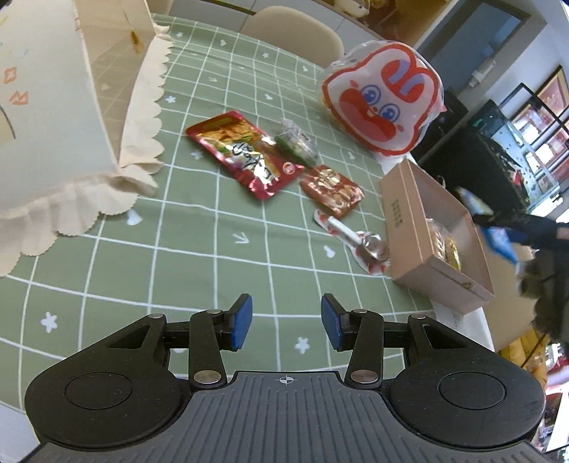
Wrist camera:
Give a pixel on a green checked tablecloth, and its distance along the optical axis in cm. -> (177, 256), 20 centimeters
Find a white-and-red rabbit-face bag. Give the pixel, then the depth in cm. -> (384, 99), 41 centimeters
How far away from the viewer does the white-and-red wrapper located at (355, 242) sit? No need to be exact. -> 32 centimeters
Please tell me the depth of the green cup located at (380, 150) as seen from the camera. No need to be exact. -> No green cup in view
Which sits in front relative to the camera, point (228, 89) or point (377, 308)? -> Point (377, 308)
